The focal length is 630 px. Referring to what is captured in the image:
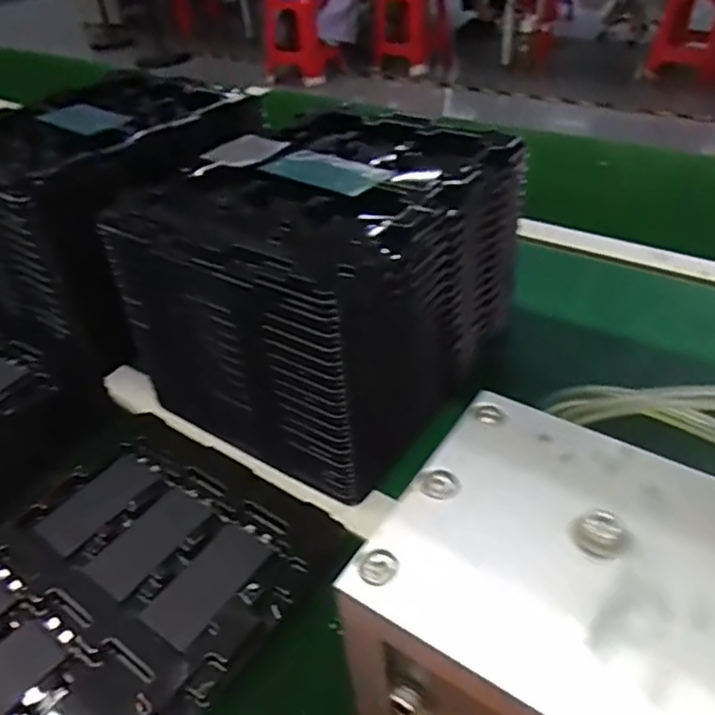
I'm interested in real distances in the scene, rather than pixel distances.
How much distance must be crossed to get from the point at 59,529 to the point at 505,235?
41.7 centimetres

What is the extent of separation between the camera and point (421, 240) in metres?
0.432

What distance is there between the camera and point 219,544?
1.408ft

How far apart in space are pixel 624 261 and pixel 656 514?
0.547m

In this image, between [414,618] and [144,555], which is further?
[144,555]

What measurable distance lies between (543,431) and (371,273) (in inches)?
9.76

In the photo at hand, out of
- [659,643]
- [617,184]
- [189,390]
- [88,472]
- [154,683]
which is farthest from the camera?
[617,184]

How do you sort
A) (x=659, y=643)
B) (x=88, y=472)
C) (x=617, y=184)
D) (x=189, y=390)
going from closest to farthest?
(x=659, y=643) < (x=88, y=472) < (x=189, y=390) < (x=617, y=184)

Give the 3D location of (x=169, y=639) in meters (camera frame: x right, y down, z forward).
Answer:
(-0.113, 0.170, 0.380)

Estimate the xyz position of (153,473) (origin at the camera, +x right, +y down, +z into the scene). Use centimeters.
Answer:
(-15.6, 8.9, 48.2)

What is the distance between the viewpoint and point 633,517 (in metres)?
0.157

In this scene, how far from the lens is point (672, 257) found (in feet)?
2.197

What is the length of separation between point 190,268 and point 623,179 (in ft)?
1.881

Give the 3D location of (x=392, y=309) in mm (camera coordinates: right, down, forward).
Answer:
(24, -34, 436)

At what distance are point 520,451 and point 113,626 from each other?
0.324m

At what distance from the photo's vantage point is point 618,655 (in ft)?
0.433

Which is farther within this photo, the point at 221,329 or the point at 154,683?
the point at 221,329

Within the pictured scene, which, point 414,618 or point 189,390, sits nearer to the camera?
point 414,618

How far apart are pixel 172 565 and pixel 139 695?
80 mm

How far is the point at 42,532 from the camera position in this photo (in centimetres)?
44.2

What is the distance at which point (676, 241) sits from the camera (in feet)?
2.464

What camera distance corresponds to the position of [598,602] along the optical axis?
141 mm

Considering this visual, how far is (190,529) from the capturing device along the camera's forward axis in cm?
43.9
